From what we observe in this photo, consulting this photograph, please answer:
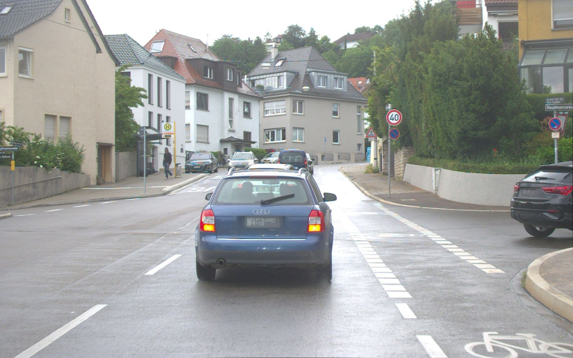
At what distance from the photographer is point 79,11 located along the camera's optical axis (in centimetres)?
5153

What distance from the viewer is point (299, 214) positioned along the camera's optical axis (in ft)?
39.2

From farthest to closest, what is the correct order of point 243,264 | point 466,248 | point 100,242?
point 100,242
point 466,248
point 243,264

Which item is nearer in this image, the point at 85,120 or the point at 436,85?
the point at 436,85

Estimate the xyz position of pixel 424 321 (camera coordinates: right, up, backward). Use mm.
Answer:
(1383, -1430, -10098)

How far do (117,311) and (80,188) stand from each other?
38189 millimetres

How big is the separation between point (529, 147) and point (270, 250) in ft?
87.6

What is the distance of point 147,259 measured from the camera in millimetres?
16391

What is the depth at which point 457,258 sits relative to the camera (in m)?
16.7

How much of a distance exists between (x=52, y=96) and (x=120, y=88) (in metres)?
9.46

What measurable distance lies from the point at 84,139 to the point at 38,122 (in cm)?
371

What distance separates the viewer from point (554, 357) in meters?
8.19

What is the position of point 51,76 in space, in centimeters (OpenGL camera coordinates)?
(-1125, 475, -4935)

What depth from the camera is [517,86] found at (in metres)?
35.2

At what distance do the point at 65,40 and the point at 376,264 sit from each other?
37.7m

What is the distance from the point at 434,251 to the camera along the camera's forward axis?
1796 centimetres

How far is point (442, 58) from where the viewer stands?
39.6 meters

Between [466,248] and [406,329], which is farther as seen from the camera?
[466,248]

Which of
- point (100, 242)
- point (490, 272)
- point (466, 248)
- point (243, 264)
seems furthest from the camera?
point (100, 242)

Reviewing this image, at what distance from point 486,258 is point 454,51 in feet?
74.1

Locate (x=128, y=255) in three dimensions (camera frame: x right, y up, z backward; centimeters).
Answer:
(-262, -134, -1718)

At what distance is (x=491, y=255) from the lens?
678 inches

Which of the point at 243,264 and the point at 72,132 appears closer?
the point at 243,264
